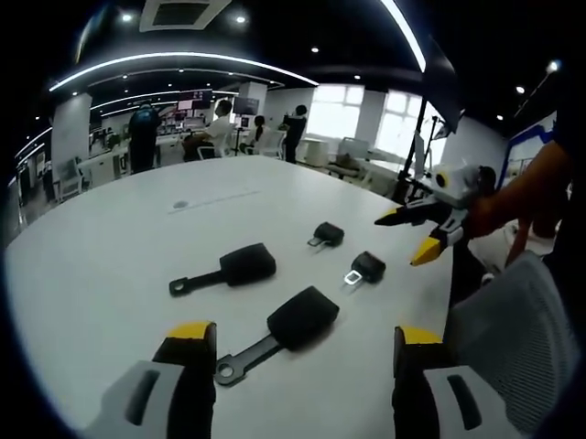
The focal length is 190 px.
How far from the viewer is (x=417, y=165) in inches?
35.71

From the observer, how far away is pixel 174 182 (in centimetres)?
56.6

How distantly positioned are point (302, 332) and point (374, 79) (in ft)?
18.035

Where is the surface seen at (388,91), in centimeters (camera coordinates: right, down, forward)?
(213.3, -356.4, 344.0)

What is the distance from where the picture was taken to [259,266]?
266 millimetres

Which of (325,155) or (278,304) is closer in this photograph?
(278,304)

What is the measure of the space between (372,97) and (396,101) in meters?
0.621

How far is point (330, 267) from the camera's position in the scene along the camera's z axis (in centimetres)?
32.0

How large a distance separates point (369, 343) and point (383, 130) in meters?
4.955

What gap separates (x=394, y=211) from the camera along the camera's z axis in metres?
0.323

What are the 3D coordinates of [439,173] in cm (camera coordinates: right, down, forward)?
(22.7, -10.6, 25.2)

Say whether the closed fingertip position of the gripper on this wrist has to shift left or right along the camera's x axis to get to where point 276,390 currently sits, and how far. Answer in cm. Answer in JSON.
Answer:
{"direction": "left", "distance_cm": 2.8}

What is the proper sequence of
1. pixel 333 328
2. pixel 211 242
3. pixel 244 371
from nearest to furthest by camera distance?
1. pixel 244 371
2. pixel 333 328
3. pixel 211 242

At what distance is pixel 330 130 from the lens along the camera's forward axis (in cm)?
471.9

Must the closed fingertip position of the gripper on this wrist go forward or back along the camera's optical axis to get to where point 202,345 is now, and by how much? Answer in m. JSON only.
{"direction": "back", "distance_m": 0.040}

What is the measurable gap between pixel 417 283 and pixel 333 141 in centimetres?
522.2

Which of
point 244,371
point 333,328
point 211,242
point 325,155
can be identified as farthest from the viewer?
point 325,155

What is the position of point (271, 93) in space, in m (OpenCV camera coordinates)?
(-1.047, -5.001, 5.396)

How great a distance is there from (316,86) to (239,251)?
20.199 feet

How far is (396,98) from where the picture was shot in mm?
3408

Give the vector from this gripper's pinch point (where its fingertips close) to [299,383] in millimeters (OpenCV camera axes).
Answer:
(-5, 86, 38)

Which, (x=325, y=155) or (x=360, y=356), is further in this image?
(x=325, y=155)

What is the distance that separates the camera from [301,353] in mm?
184

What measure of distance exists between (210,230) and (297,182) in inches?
17.46

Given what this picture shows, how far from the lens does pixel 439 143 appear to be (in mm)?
3113

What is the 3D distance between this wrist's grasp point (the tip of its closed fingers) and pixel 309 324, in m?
0.084

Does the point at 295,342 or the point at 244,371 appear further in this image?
the point at 295,342
